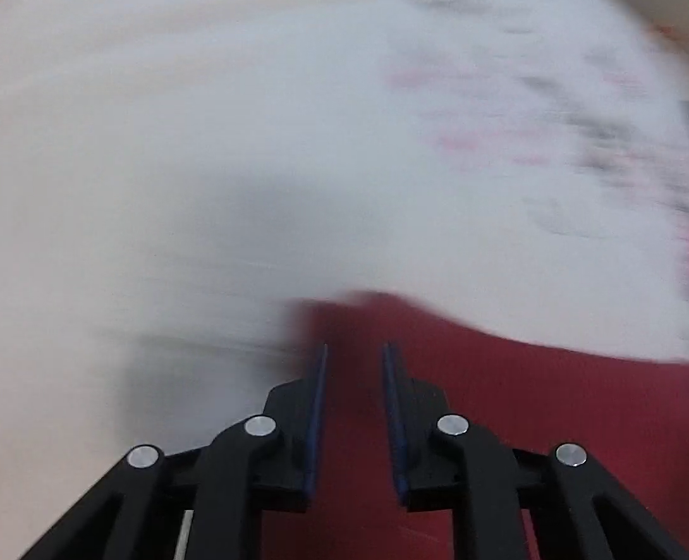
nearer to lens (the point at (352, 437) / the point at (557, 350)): the point at (352, 437)
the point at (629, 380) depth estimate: 221 millimeters
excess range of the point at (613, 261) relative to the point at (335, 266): 89 millimeters
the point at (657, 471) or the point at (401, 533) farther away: the point at (657, 471)
